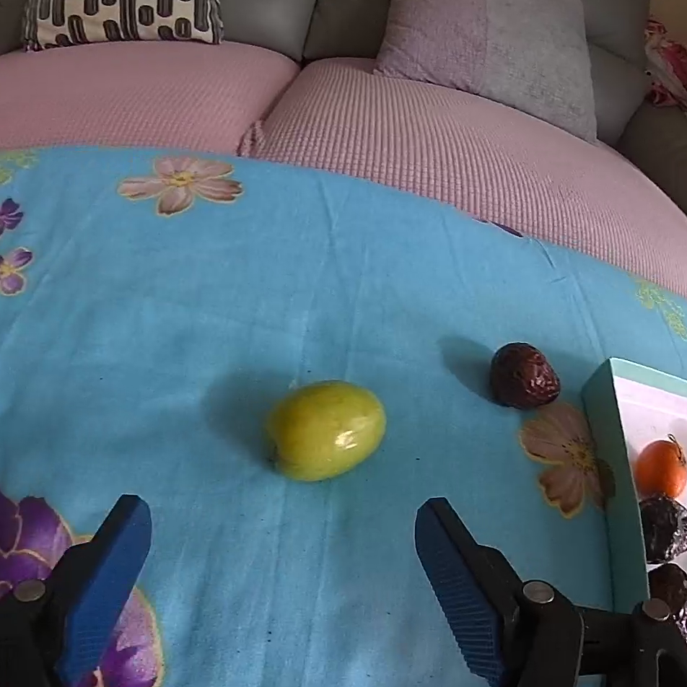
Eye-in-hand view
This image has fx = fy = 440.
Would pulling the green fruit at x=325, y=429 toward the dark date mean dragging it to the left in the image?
No
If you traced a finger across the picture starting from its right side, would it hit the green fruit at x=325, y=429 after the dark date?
Yes
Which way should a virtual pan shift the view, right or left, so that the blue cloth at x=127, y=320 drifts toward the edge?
Right
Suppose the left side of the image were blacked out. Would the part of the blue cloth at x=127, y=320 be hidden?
Yes
